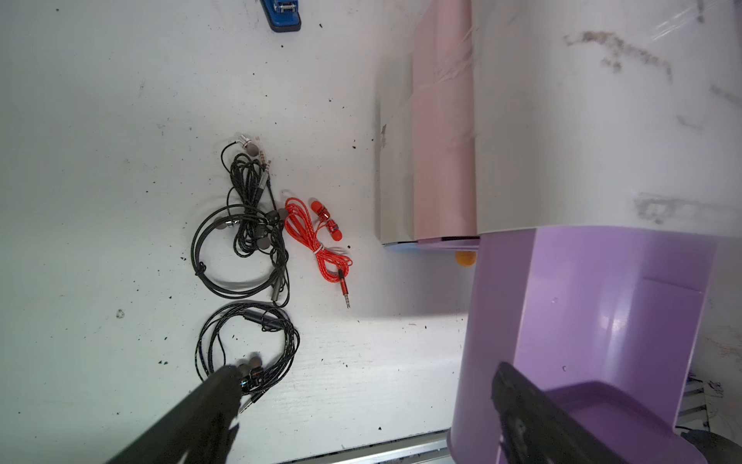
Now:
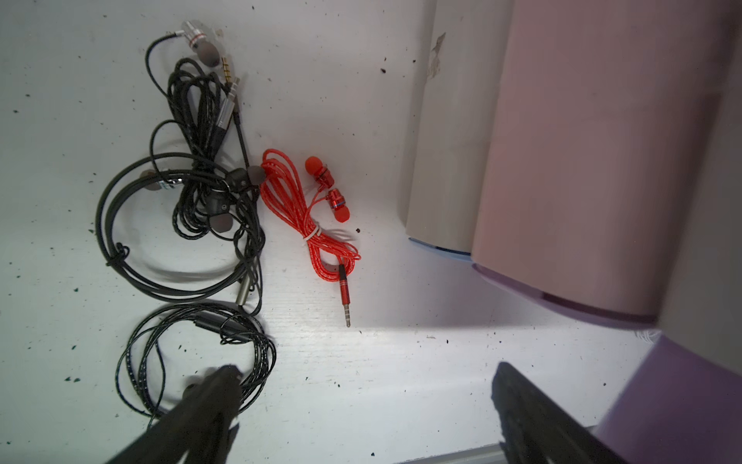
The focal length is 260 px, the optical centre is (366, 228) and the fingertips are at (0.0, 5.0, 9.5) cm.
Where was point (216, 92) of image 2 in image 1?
[258, 169]
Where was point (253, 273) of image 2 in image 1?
[282, 278]
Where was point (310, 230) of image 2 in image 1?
[317, 247]
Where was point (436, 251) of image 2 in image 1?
[400, 248]
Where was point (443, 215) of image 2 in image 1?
[398, 222]
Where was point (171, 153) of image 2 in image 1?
[235, 204]
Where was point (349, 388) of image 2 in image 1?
[355, 367]
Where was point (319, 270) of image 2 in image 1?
[325, 274]
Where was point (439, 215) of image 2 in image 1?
[396, 223]
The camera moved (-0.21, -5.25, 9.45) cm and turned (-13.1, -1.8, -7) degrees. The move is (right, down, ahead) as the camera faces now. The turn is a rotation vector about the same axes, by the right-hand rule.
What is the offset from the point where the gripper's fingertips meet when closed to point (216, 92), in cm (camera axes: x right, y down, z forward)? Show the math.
Same point in image 1: (258, 169)
Lens distortion: small
Corrected for the turn = (258, 169) rotated by (13.1, 1.8, 7) degrees = (271, 89)
Shift in x = 271 - 216 = 55 px
Pixels from centre = 271 - 366 = -95 px
Depth = (focal length * move right - pixels from centre * move ahead) / shift = (260 * (-0.21) - (-95) * 9.45) / 55 = (-54.6 - (-897.75)) / 55 = 843.15 / 55 = 15.3 cm
Right of the camera ~ -8.8 cm
Down from the camera ~ -7.5 cm
From the fingertips = (right, down, depth) - fingertips = (-8.8, -7.5, 15.3) - (0.0, 5.0, 9.5) = (-8.8, -12.5, 5.8) cm
Would the fingertips close on that exact spot? no
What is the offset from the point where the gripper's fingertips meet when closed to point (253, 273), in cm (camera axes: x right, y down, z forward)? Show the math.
Same point in image 1: (282, 278)
Lens distortion: small
Corrected for the turn = (282, 278) rotated by (13.1, 1.8, 7) degrees = (290, 208)
Shift in y = 208 - 273 = -65 px
Pixels from centre = 208 - 228 = -20 px
Depth = (focal length * move down - pixels from centre * move ahead) / shift = (260 * (-5.25) - (-20) * 9.45) / (-65) = (-1365 - (-189)) / (-65) = -1176 / (-65) = 18.1 cm
Right of the camera ~ -7.8 cm
Down from the camera ~ 2.9 cm
From the fingertips = (right, down, depth) - fingertips = (-7.8, 2.9, 18.1) - (0.0, 5.0, 9.5) = (-7.8, -2.1, 8.6) cm
Would the fingertips close on that exact spot? no
